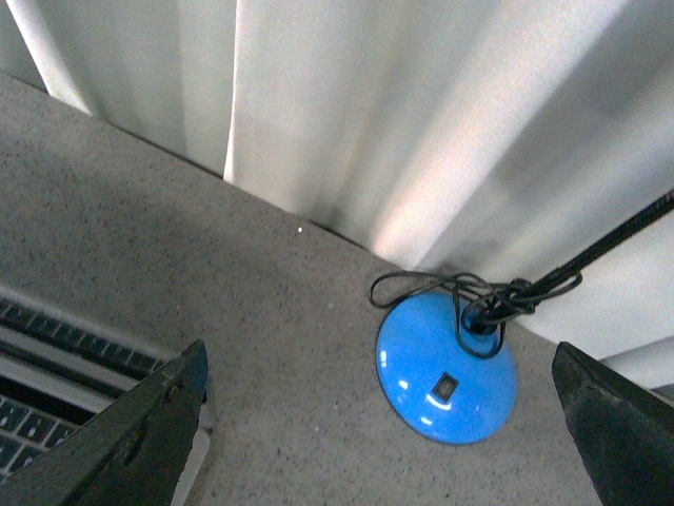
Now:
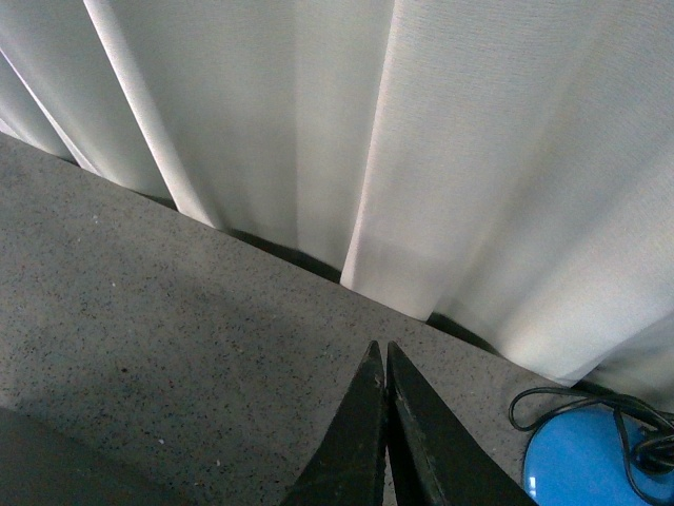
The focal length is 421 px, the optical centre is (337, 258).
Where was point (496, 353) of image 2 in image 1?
[365, 249]
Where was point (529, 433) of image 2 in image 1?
[385, 312]
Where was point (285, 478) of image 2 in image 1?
[152, 342]
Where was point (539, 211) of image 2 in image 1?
[397, 98]
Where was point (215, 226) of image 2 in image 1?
[91, 113]
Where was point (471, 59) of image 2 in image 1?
out of view
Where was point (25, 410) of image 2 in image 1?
out of view
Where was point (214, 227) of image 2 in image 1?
[90, 114]
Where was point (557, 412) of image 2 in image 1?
[410, 295]
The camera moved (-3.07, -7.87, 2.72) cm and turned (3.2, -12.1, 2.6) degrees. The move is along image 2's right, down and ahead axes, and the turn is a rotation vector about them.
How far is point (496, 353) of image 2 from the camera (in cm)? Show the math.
In image 1: (365, 249)
Lens distortion: small
With the camera's turn undone = (365, 249) rotated by (-3.2, 12.1, -2.6) degrees = (457, 269)
Shift in y = 269 - 353 = -84 px
Pixels from centre = 269 - 258 = 11 px
Depth = (focal length · move down - pixels from centre · move ahead) / shift = (421 · (-7.87) - 11 · 2.72) / (-84) = (-3313.27 - 29.92) / (-84) = -3343.19 / (-84) = 39.8 cm
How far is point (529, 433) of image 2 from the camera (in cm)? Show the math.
In image 1: (385, 312)
Lens distortion: small
With the camera's turn undone = (385, 312) rotated by (-3.2, 12.1, -2.6) degrees = (483, 335)
Shift in y = 335 - 433 = -98 px
Pixels from centre = 335 - 258 = 77 px
Depth = (focal length · move down - pixels from centre · move ahead) / shift = (421 · (-7.87) - 77 · 2.72) / (-98) = (-3313.27 - 209.44) / (-98) = -3522.71 / (-98) = 35.9 cm
